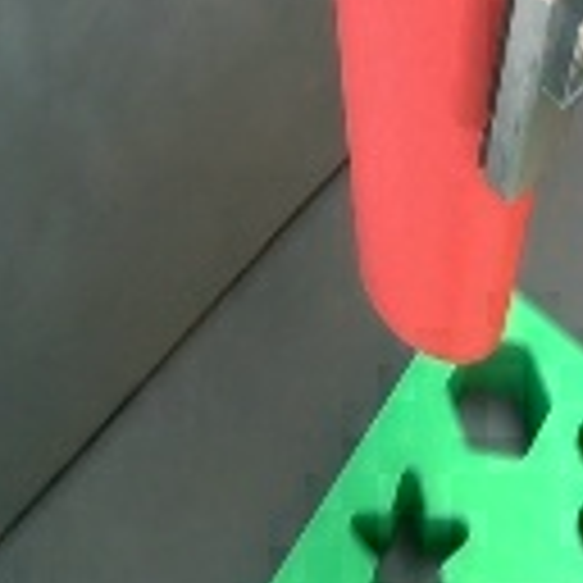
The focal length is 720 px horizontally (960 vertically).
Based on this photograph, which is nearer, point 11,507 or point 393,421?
point 393,421

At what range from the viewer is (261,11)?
0.45 m

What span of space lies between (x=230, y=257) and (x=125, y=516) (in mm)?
128

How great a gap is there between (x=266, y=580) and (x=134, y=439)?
101 millimetres

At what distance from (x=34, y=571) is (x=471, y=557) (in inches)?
9.30

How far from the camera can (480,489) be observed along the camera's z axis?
34.8 cm

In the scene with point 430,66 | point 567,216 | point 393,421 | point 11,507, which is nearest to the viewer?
point 430,66

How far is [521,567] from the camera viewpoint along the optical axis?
13.10 inches

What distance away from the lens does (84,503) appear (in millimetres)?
425

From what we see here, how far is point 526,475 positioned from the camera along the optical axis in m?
0.35

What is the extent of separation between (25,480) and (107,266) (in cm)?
9.8

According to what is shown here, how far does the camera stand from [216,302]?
464 millimetres

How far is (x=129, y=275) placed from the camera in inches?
17.03

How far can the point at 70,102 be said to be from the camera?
0.41 m

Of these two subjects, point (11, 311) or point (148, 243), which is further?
point (148, 243)

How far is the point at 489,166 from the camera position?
143 mm

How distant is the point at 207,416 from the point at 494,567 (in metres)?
0.18

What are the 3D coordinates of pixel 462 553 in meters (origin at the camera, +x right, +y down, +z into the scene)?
(0.081, 0.092, 0.339)

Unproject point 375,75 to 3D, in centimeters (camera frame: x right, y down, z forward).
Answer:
(1.8, -3.5, 14.8)

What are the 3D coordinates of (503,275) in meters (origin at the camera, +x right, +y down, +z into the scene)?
(0.060, -0.003, 0.199)

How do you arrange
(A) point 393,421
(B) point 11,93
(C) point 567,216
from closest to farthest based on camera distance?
(A) point 393,421
(B) point 11,93
(C) point 567,216

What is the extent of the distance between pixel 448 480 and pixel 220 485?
134 mm
